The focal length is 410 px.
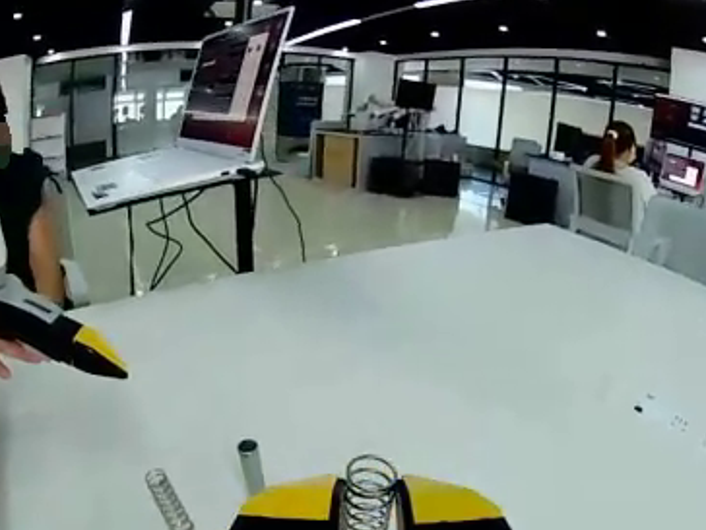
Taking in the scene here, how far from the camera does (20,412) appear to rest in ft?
0.900

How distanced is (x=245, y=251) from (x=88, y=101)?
516.3cm

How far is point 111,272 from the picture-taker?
2321 millimetres

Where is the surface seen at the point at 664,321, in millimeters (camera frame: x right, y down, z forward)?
(569, 85, 591)

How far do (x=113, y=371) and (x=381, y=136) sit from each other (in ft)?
16.122

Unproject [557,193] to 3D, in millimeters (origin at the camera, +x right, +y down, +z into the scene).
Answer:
(2177, -818, 3996)

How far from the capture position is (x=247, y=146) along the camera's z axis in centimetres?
59.5

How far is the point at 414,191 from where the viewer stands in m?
5.000

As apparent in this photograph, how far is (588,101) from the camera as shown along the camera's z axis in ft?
14.814

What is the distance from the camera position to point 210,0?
4.253m

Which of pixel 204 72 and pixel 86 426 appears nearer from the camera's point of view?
pixel 86 426

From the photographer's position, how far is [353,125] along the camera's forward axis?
5.162 m

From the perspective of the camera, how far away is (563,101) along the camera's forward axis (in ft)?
15.587

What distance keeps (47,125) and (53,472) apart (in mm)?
5597

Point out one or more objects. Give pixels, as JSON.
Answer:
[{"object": "held spring", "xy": [367, 529]}]

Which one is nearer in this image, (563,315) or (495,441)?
(495,441)

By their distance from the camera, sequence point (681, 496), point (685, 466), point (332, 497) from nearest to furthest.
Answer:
point (332, 497) < point (681, 496) < point (685, 466)

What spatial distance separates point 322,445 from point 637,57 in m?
5.934
